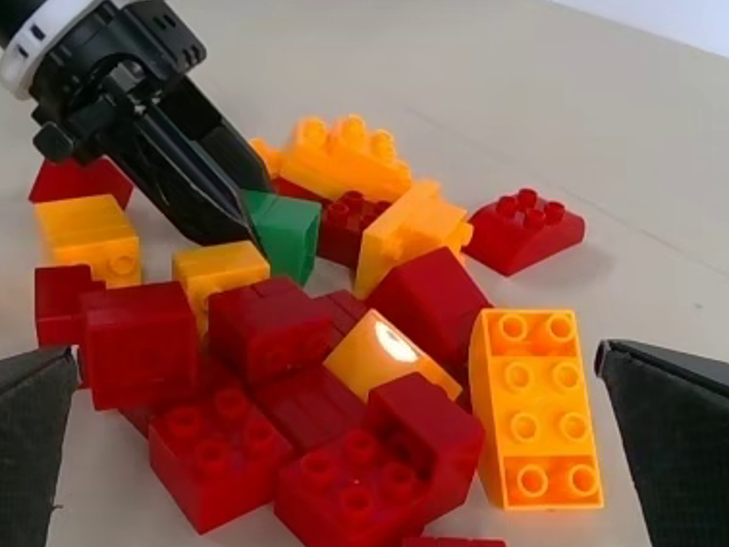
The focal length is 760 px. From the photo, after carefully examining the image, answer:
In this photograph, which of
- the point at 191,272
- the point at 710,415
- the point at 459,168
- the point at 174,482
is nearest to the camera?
the point at 710,415

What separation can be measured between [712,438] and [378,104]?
1.490 ft

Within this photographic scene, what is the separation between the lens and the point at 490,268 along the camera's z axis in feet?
1.150

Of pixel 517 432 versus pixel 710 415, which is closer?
pixel 710 415

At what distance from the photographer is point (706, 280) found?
0.368m

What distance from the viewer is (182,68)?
27.7 centimetres

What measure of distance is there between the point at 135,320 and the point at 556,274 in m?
0.210

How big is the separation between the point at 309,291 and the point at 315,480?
12.5cm

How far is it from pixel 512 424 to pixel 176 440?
98 millimetres

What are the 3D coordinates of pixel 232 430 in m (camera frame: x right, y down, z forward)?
(-0.038, 0.046, 0.217)

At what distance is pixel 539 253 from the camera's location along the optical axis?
357 millimetres

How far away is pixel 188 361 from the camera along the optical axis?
0.727ft

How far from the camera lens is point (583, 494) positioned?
0.728ft

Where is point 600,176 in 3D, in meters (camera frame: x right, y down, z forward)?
(0.136, -0.056, 0.457)

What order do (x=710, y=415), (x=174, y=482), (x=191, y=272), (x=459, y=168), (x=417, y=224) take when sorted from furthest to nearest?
(x=459, y=168) > (x=417, y=224) > (x=191, y=272) > (x=174, y=482) > (x=710, y=415)

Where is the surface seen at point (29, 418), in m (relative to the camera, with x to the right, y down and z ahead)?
(-0.037, 0.016, 0.081)

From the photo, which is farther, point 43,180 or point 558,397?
point 43,180

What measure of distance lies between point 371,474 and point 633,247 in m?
0.231

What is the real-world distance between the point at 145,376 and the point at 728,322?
25.2 cm

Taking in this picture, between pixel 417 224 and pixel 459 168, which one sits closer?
pixel 417 224

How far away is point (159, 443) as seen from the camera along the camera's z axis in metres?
0.212

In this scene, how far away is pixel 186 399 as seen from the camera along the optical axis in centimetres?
22.7

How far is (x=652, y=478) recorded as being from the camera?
9.1cm
